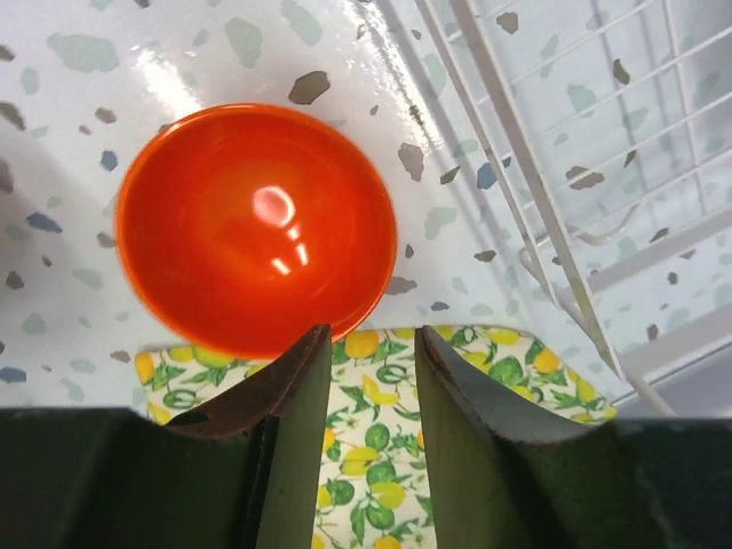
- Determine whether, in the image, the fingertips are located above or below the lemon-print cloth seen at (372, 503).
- above
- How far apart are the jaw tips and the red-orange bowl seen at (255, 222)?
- ~10.8 centimeters
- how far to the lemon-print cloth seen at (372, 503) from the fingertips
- ~22.7 centimeters
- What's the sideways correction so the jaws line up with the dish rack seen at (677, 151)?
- 16.9 centimeters right
